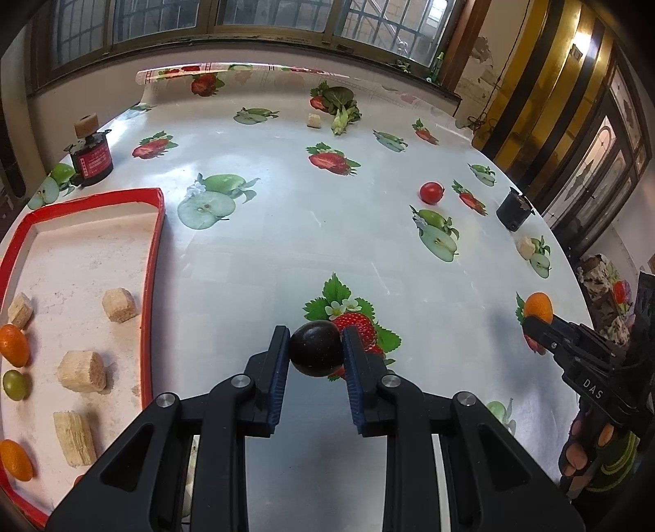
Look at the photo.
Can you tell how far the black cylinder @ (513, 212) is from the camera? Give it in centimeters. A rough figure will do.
about 35 centimeters
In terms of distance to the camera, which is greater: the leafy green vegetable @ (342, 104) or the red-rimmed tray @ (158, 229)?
the leafy green vegetable
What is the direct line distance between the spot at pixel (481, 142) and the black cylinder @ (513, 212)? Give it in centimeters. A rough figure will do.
about 122 centimeters
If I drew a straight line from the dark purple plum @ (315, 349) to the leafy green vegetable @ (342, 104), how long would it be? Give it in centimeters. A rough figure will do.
about 50 centimeters
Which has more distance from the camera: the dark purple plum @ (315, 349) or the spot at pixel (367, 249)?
the spot at pixel (367, 249)
